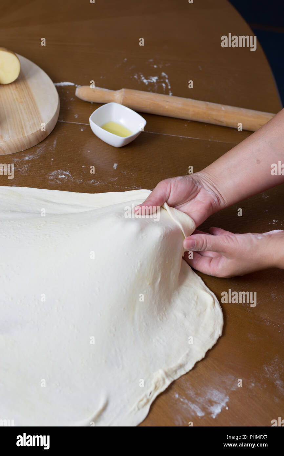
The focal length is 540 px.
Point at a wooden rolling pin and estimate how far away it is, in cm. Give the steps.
Pixel: (178, 107)
Opposite edges: (75, 91), (267, 121)
Size in pixels = sqrt((267 - 75)^2 + (121 - 91)^2) = 194 px
True size ≈ 36.2 cm
Distance = focal length * true size / size in pixels = 540 * 36.2 / 194 = 100.8 cm
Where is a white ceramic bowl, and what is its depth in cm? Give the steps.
Pixel: (119, 118)
Opposite edges: (89, 119), (143, 127)
Size in pixels = sqrt((143 - 89)^2 + (127 - 119)^2) = 55 px
True size ≈ 10.0 cm
Distance = focal length * true size / size in pixels = 540 * 10.0 / 55 = 98.2 cm
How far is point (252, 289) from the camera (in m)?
0.833
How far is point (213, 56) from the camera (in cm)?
116.5
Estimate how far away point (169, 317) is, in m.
0.772
